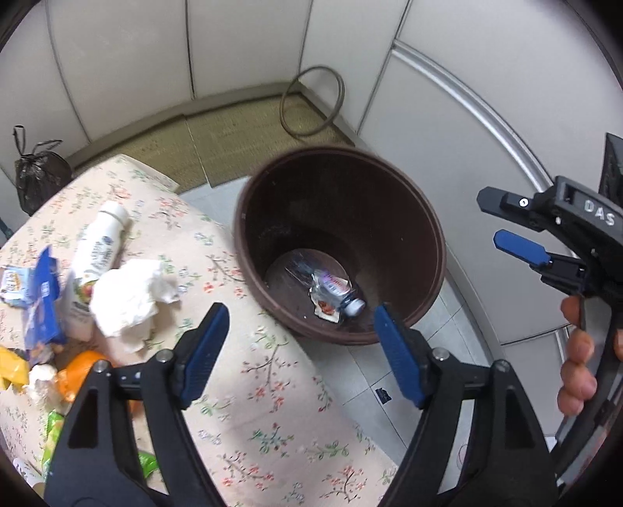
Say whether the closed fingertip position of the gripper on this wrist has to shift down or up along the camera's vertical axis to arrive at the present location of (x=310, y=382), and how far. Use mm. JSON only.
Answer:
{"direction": "down", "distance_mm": 100}

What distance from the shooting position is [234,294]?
234 mm

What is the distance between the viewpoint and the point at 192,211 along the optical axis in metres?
0.274

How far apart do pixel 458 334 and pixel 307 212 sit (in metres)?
0.519

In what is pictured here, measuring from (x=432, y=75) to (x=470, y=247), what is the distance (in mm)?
393

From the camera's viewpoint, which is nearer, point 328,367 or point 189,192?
point 328,367

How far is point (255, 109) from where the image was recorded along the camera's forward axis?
774 millimetres

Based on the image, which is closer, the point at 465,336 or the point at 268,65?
the point at 465,336

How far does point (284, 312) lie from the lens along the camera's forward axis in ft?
0.671

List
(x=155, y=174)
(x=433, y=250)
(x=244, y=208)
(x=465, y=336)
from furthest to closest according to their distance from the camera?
(x=465, y=336) → (x=155, y=174) → (x=433, y=250) → (x=244, y=208)

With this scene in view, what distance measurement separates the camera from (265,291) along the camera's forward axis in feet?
0.690

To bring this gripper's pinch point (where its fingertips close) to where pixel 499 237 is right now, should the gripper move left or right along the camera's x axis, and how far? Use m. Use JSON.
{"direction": "right", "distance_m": 0.180}

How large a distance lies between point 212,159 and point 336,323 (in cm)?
55.6

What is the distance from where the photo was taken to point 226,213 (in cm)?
57.0

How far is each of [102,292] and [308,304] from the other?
0.397 meters

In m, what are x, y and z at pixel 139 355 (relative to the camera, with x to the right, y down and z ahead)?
(-0.167, 0.113, 0.187)

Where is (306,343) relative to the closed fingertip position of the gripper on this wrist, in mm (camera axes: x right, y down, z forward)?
(10, 164, 333)

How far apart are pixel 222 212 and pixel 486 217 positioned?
60.8cm

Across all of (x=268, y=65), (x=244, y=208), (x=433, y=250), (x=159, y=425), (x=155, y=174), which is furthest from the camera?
(x=268, y=65)

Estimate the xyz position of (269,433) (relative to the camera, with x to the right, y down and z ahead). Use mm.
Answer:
(-31, 180, 177)

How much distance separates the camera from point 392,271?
14.84 inches

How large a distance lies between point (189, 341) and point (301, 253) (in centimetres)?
46.9

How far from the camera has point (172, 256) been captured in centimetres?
24.1

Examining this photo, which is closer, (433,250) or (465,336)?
(433,250)

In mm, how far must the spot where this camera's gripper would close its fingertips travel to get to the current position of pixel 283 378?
118

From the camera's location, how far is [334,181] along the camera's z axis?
0.363m

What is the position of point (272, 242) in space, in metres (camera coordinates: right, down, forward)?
(-0.052, -0.006, 0.433)
